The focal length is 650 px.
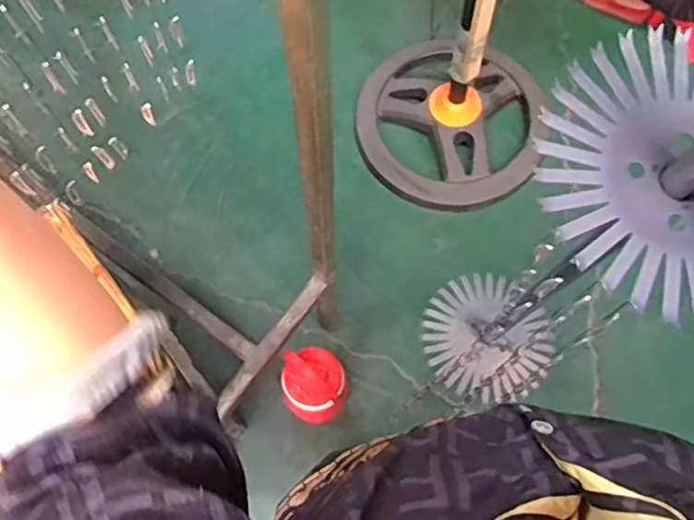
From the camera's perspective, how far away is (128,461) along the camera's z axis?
27.0 centimetres

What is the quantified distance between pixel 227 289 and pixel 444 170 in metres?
0.608

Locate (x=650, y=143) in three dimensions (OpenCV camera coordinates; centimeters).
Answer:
(20.8, -8.0, 44.8)

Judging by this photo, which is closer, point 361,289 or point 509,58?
point 361,289

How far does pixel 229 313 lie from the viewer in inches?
58.89

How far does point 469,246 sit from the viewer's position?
1591mm

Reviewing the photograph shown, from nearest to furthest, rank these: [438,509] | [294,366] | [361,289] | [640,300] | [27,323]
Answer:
[27,323] < [438,509] < [640,300] < [294,366] < [361,289]

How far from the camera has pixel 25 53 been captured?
46.2 cm

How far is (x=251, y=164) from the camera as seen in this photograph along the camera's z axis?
64.21 inches

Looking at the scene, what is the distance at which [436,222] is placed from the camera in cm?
160.7

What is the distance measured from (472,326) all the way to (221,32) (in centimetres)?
108.8

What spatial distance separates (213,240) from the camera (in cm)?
161.2

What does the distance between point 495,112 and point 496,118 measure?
0.015 m

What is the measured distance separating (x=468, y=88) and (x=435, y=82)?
90 mm

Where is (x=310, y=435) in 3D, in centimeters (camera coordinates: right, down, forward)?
(-7.6, 36.8, 136.8)

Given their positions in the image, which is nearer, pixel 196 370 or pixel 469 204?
pixel 196 370

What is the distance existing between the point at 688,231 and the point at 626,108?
0.304 feet

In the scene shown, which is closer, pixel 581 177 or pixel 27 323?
pixel 27 323

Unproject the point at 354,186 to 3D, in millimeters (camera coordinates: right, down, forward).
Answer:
(19, -181, 1616)

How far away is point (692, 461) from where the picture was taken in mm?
348

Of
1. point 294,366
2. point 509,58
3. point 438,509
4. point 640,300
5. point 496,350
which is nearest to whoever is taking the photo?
point 438,509

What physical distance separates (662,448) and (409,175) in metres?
1.314

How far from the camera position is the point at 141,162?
5.317 ft
